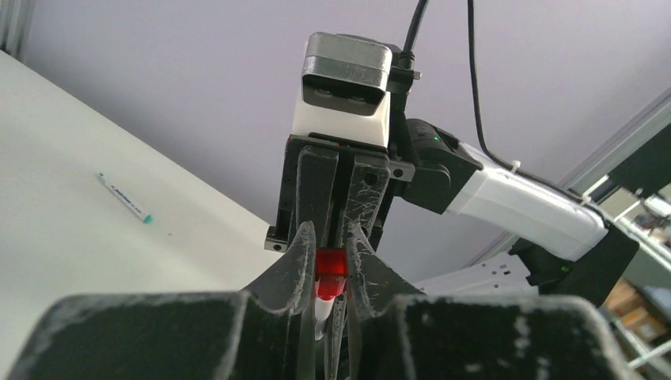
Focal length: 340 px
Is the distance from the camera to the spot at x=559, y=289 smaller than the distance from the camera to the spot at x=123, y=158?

Yes.

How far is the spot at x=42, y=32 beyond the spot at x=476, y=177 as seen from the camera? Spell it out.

Fourteen inches.

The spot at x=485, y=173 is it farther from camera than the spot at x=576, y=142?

No.

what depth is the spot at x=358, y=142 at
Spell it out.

Eight inches.

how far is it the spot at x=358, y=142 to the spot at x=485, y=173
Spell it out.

Six inches.

